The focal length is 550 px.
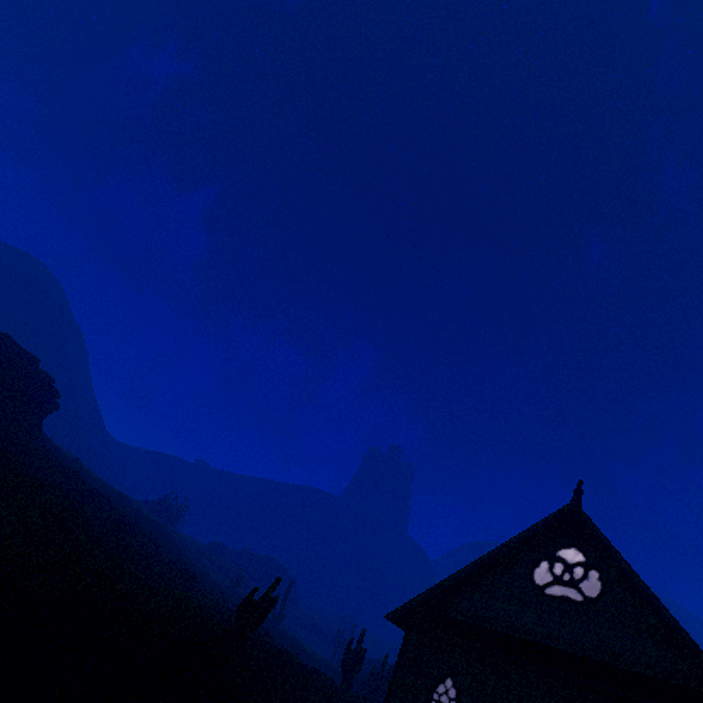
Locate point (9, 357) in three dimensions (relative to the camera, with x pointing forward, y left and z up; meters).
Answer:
(39.01, 24.73, -0.60)

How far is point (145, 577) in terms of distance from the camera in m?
23.8

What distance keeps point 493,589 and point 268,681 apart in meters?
9.10

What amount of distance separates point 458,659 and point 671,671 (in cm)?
622

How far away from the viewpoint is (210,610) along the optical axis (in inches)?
1029

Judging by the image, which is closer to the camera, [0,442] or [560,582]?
[560,582]

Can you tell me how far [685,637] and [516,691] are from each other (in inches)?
202

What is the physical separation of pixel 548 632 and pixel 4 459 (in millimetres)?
24345

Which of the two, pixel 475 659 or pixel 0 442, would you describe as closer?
pixel 475 659

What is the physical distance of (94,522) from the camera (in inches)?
1093

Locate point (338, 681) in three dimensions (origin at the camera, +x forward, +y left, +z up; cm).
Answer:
(4647, 120, -2984)

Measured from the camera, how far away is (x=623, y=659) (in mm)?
15175

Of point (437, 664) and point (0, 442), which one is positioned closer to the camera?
point (437, 664)

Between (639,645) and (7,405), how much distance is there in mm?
36435

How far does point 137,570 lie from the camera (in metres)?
25.8

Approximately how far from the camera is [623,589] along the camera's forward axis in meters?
16.4

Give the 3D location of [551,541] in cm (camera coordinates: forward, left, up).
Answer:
(1842, -689, -663)

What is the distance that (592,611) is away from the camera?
16.4m

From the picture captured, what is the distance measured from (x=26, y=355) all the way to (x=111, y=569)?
94.4 feet

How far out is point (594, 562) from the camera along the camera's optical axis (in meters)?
17.3

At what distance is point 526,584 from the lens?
17914mm
